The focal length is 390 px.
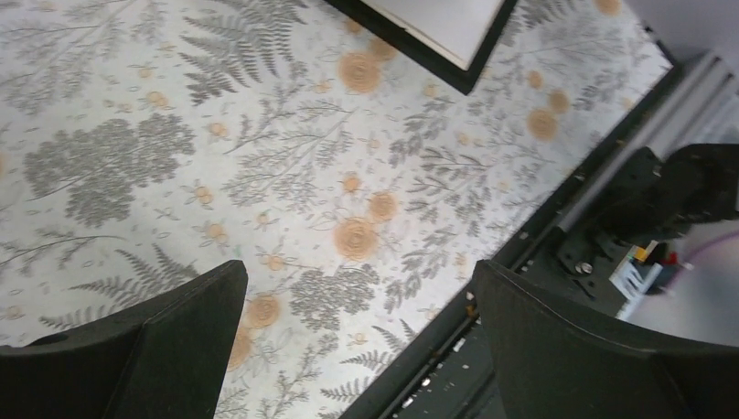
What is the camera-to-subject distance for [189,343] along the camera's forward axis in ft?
0.325

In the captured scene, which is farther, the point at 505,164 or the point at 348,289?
the point at 505,164

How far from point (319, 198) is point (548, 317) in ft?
0.978

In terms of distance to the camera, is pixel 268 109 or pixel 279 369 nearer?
pixel 279 369

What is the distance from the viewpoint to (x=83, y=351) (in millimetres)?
63

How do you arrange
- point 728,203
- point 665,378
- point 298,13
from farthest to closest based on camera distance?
point 298,13 → point 728,203 → point 665,378

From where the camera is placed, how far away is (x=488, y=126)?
0.436 metres

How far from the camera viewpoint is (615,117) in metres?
0.488

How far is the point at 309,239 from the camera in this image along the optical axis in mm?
364

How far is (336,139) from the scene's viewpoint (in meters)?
0.387

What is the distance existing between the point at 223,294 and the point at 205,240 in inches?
9.35

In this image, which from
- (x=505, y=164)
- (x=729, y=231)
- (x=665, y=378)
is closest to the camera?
(x=665, y=378)

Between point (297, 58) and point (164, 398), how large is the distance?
1.187ft

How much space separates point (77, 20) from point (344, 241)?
0.307 metres

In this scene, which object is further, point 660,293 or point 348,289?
point 660,293

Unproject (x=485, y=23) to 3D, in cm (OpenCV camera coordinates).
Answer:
(13.2, -21.3, 45.0)

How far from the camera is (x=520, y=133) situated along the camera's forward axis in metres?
0.446

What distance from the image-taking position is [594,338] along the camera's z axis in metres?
0.073

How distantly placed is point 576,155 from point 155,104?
451 mm

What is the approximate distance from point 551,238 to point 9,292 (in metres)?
0.497

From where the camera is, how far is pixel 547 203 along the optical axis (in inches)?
17.48

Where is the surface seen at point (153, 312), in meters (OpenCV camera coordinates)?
(-0.051, 0.024, 0.091)

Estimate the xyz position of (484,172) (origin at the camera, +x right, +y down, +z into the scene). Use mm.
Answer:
(124, -40, 424)
